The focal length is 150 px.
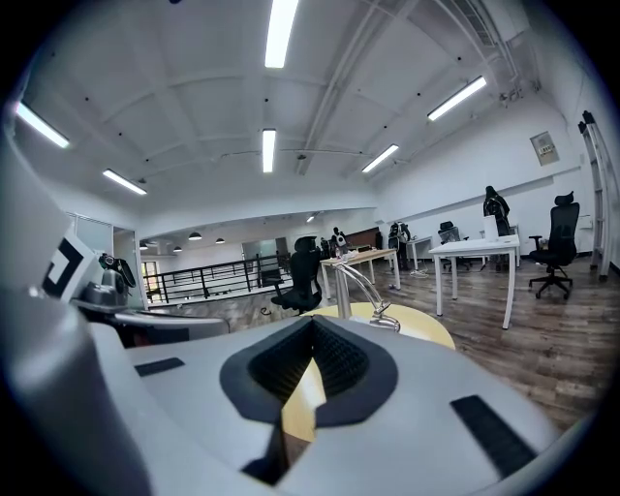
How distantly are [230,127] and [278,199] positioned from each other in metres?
2.304

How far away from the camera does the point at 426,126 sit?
234.6cm

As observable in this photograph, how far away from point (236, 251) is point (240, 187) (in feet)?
8.592

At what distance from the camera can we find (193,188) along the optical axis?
3474 mm

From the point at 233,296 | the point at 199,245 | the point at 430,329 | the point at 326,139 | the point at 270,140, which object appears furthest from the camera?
the point at 199,245

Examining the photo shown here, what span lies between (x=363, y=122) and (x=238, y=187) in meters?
3.694

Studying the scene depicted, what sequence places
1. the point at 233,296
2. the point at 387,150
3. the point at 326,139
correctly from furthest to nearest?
the point at 233,296, the point at 326,139, the point at 387,150

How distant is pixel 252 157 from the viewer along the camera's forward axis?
3.502m

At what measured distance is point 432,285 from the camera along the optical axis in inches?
82.41

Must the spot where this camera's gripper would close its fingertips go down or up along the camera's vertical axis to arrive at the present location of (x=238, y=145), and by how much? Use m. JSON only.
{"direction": "up", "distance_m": 2.467}

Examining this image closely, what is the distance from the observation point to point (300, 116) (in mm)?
2447

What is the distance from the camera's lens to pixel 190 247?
16.107 feet

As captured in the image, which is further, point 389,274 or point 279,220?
point 279,220

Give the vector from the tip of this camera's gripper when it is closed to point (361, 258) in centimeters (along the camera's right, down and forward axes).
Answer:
(76.7, 15.6, 204.8)

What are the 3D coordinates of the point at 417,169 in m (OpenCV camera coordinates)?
(3.025, -2.170, 3.408)

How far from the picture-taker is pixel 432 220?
11.014ft

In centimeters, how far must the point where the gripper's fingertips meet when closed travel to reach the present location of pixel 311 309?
169.4

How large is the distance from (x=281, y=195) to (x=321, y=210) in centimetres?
134.0

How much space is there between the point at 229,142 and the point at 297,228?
380.5 centimetres

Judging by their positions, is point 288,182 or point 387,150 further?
point 288,182

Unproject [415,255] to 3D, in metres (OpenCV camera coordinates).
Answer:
(2.610, 0.275, 3.255)

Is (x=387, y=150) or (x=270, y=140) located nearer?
(x=270, y=140)

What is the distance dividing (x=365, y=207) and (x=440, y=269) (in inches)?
168.64

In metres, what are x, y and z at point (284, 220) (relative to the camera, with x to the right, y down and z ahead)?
(-1.092, -0.956, 5.718)

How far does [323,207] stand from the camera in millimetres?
4659

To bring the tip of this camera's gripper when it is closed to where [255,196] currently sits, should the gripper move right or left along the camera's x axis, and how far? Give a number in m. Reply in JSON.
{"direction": "left", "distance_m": 1.661}

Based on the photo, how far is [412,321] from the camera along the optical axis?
406mm
